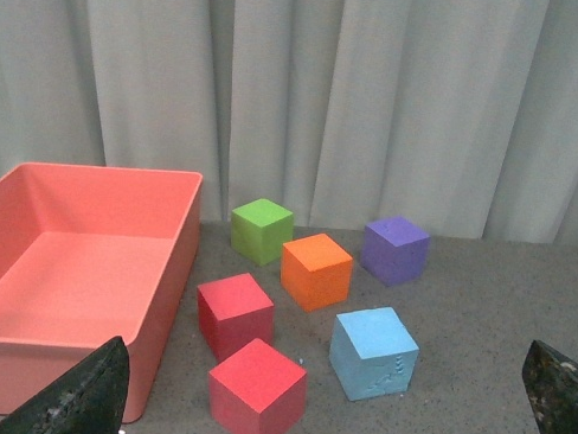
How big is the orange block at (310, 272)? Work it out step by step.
Actual size ≈ 9.2 cm
Opposite edges: (281, 281), (351, 261)
Size in pixels = √((351 − 281)² + (281 − 261)²) = 73 px
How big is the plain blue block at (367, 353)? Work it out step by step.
Actual size ≈ 8.7 cm
Opposite edges: (331, 360), (416, 345)
Size in pixels = √((416 − 331)² + (360 − 345)²) = 86 px
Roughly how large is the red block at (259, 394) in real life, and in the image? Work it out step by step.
Actual size ≈ 8.3 cm
Opposite edges: (222, 362), (293, 423)
Size in pixels = √((293 − 222)² + (423 − 362)²) = 94 px
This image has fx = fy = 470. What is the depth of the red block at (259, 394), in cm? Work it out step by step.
Distance = focal length × actual size ÷ size in pixels = 470 × 8.3 ÷ 94 = 41.5 cm
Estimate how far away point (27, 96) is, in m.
0.628
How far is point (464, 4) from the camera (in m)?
0.551
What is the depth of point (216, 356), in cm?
48.1
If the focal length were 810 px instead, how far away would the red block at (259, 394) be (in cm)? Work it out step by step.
Distance = focal length × actual size ÷ size in pixels = 810 × 8.3 ÷ 94 = 71.5 cm
